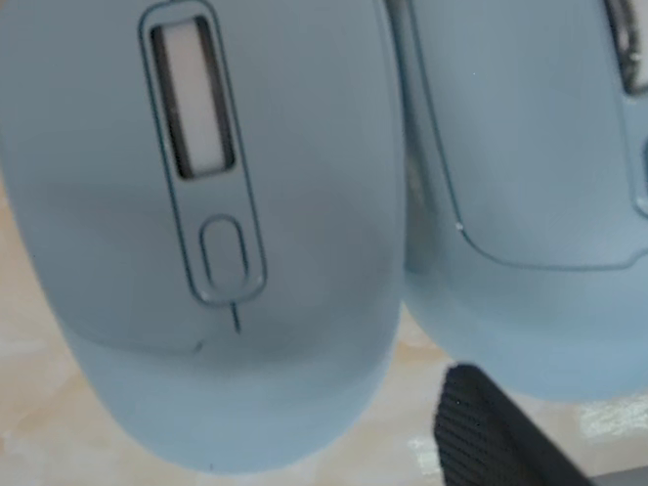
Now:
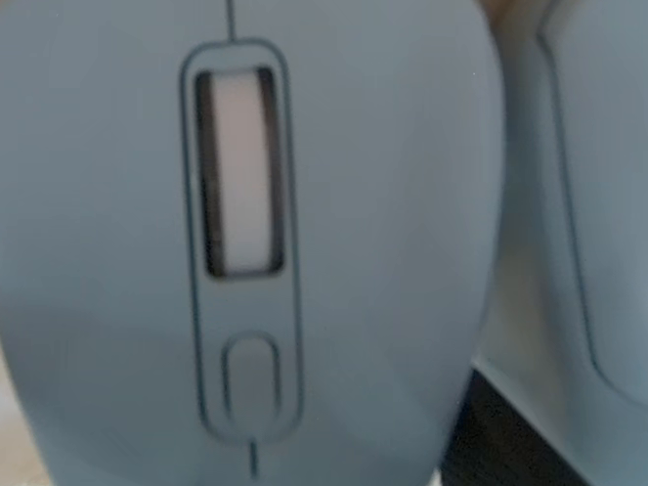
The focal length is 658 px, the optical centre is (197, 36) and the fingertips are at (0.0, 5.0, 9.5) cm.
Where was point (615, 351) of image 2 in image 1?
[474, 217]
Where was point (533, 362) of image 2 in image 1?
[421, 239]
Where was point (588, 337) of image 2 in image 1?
[455, 207]
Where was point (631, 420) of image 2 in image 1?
[493, 272]
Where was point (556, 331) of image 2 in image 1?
[433, 208]
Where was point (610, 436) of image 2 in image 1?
[481, 286]
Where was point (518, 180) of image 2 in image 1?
[404, 87]
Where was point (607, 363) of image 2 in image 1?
[470, 227]
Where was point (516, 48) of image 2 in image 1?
out of view
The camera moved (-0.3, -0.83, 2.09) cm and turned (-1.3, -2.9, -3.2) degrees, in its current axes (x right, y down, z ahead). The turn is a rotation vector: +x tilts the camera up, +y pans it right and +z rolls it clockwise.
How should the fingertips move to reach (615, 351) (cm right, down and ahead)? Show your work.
Match in image 1: (474, 217)
Lens distortion: small
Without the rotation = (474, 217) rotated by (1.3, 2.9, 3.2) degrees = (502, 221)
Disparity in y = 221 - 351 = -130 px
Pixels from centre = 221 - 36 = 185 px
Depth = (focal length · move down - pixels from centre · move ahead) / disparity = (658 · (-0.83) - 185 · 2.09) / (-130) = (-546.14 - 386.65) / (-130) = -932.79 / (-130) = 7.2 cm
Right of the camera ≈ 4.6 cm
Down from the camera ≈ 3.2 cm
From the fingertips = (right, down, depth) - fingertips = (4.6, 3.2, 7.2) - (0.0, 5.0, 9.5) = (4.6, -1.8, -2.3) cm
Between the fingers? no
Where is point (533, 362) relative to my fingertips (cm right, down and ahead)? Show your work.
Match in image 1: (421, 239)
Lens distortion: small
Without the rotation = (421, 239) rotated by (1.3, 2.9, 3.2) degrees = (446, 240)
Disparity in y = 240 - 362 = -122 px
Pixels from centre = 240 - 36 = 204 px
Depth = (focal length · move down - pixels from centre · move ahead) / disparity = (658 · (-0.83) - 204 · 2.09) / (-122) = (-546.14 - 426.36) / (-122) = -972.5 / (-122) = 8.0 cm
Right of the camera ≈ 4.1 cm
Down from the camera ≈ 3.7 cm
From the fingertips = (right, down, depth) - fingertips = (4.1, 3.7, 8.0) - (0.0, 5.0, 9.5) = (4.1, -1.3, -1.5) cm
Between the fingers? no
